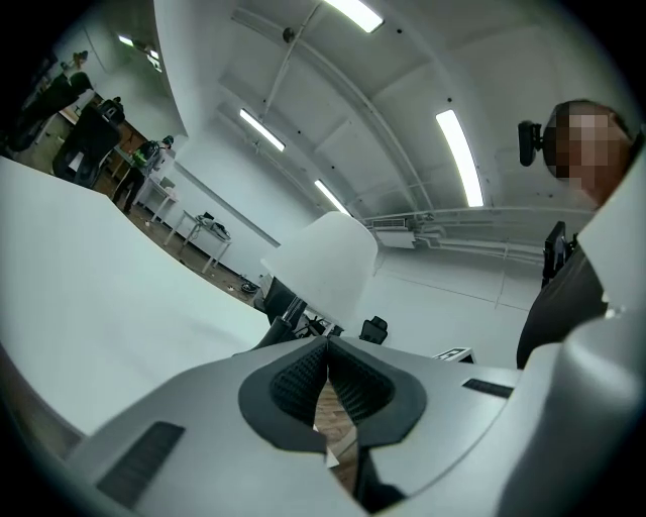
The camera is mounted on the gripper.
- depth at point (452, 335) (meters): 2.029
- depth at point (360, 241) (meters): 0.271
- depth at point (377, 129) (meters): 2.002
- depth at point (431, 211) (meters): 2.530
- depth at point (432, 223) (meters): 2.729
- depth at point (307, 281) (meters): 0.217
